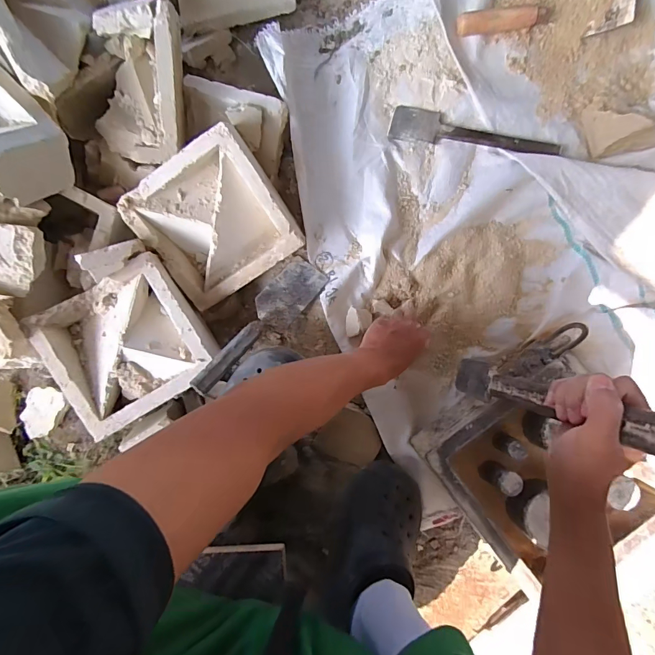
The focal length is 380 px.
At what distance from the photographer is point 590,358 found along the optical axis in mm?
612

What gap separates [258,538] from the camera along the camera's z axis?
0.584 metres

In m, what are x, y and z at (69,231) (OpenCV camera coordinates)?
(-0.432, -0.161, 0.644)

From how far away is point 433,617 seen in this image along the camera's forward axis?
60.0 cm

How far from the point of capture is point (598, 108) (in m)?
0.606

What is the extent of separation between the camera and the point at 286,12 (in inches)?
26.11

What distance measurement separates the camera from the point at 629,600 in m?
0.577

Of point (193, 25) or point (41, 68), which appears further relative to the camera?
point (193, 25)

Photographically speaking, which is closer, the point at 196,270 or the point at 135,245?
the point at 135,245

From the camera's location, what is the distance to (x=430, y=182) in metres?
0.645

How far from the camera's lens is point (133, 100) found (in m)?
0.548

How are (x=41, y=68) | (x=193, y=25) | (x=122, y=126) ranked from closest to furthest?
(x=41, y=68)
(x=122, y=126)
(x=193, y=25)

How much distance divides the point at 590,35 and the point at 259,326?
706 mm

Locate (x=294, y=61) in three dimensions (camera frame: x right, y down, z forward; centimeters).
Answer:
(-5.5, -44.5, 64.4)

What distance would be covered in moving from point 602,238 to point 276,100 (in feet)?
1.798

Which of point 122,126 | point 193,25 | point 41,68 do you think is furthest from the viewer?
point 193,25

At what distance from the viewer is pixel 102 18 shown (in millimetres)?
494

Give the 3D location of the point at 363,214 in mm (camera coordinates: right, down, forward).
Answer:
(60, -189, 639)

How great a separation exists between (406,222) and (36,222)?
557mm

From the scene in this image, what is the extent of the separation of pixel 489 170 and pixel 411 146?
133 millimetres

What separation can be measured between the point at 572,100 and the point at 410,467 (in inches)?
25.62

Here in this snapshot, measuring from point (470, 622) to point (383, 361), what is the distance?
0.462 meters
